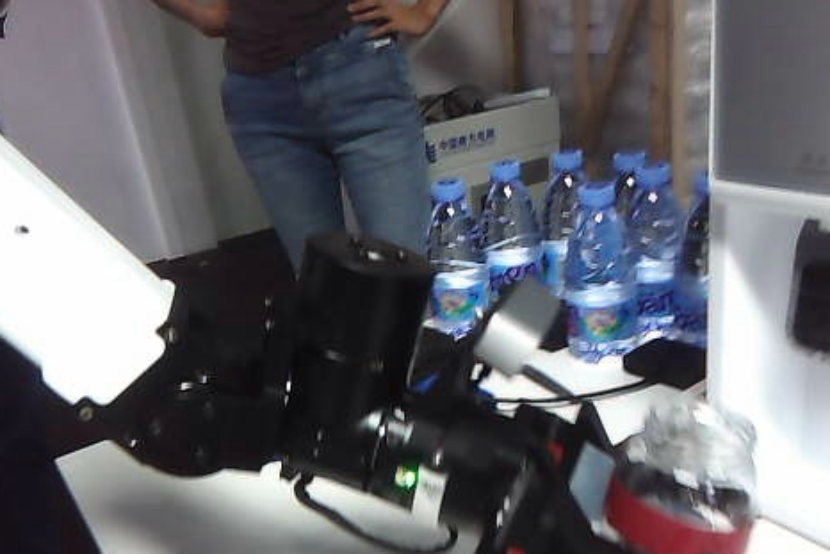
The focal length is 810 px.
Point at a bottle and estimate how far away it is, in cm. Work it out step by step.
Location: (597, 277)
Endpoints: (591, 184), (604, 355)
Size in the image = sqrt((604 - 591)^2 + (355 - 184)^2) = 171 px
Real size: about 16.2 cm
Depth = focal length * real size / size in the image = 810 * 16.2 / 171 = 76.7 cm
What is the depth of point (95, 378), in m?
0.357
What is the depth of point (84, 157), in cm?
319.7
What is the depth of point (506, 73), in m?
2.475
